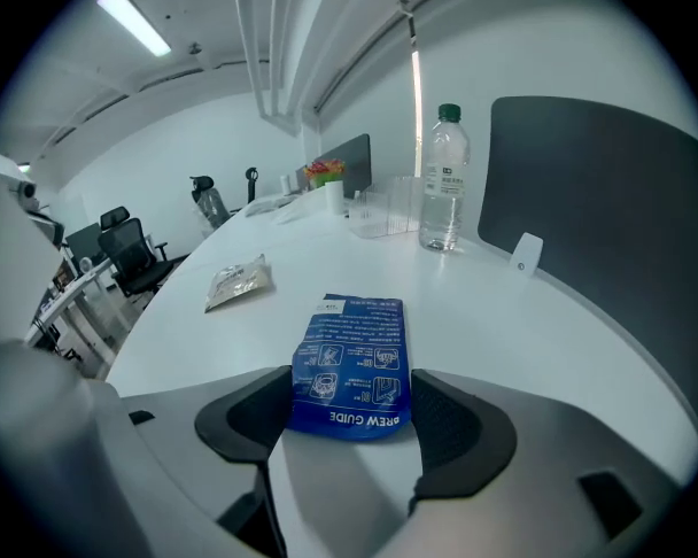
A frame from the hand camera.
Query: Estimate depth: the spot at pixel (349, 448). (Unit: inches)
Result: 2.8 inches
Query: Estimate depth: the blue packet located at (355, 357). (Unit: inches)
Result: 4.4 inches
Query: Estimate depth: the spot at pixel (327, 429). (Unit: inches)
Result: 3.0 inches
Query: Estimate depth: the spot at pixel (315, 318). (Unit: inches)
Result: 5.8 inches
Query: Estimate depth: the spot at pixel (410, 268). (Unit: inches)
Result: 8.8 inches
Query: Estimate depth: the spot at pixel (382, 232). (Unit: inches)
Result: 13.1 inches
